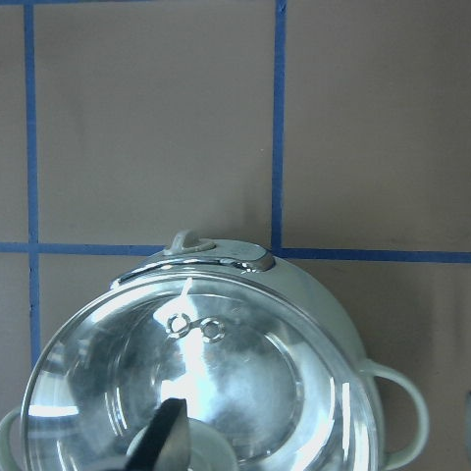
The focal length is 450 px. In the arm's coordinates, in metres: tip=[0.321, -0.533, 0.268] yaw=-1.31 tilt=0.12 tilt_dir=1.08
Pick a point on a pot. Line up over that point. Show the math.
Pot: pixel (216, 324)
Spot straight below the gripper: (328, 317)
Error right in the picture ≈ -0.096 m
Error up in the picture ≈ -0.018 m
Picture right, in the arm's axes = (cos(yaw), sin(yaw)) = (cos(-1.31), sin(-1.31)) = (0.258, -0.966)
Picture up, in the arm's axes = (-sin(yaw), cos(yaw)) = (0.966, 0.258)
Move = error right × picture right + error up × picture up = -0.096 × (0.258, -0.966) + (-0.018) × (0.966, 0.258) = (-0.042, 0.088) m
Goal = tip + move = (0.321, -0.533) + (-0.042, 0.088) = (0.279, -0.445) m
Distance to move = √((-0.042)² + 0.088²) = 0.098 m
Already lined up (within 0.02 m)? 0.098 ≥ 0.02, so no
